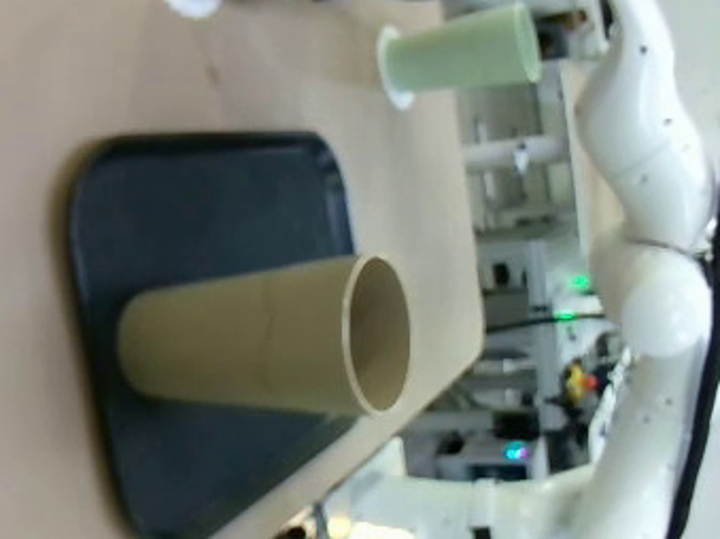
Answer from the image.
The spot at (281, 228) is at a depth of 621 mm.
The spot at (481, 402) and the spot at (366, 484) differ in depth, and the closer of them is the spot at (366, 484).
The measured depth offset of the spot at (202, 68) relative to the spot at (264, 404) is 136 mm.
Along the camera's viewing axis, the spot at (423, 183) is 919 mm out.
